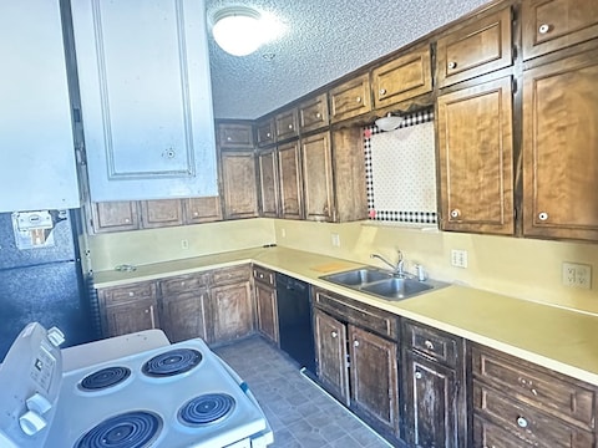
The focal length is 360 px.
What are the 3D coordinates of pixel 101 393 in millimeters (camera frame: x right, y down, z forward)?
(-665, 573, 1217)

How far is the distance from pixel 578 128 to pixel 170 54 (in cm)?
151

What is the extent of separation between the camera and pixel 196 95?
2.90 feet

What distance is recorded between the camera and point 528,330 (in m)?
1.65

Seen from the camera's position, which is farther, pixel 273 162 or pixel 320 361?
pixel 273 162

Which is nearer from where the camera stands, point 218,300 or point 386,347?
point 386,347

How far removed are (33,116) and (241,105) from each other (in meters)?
2.69

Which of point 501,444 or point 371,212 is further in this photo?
point 371,212

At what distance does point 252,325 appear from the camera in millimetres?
4000

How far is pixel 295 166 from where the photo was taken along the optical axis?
131 inches

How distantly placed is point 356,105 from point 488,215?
47.7 inches

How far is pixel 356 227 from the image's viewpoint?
3219mm

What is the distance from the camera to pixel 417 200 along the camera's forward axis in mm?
2607

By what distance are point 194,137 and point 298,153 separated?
7.93ft

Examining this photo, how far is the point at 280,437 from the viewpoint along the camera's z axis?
7.88ft

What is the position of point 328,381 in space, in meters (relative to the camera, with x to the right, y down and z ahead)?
(0.23, 1.23, 2.82)

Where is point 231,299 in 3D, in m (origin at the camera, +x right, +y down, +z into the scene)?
(-0.72, 0.80, 3.85)

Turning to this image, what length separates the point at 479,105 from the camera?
5.74 ft

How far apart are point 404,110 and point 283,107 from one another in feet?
4.78

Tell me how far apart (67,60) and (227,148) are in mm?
3194

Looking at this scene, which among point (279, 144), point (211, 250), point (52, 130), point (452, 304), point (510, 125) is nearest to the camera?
point (52, 130)

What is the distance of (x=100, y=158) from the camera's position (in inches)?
31.5

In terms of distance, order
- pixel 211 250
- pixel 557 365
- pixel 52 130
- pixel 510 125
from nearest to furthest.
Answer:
pixel 52 130
pixel 557 365
pixel 510 125
pixel 211 250
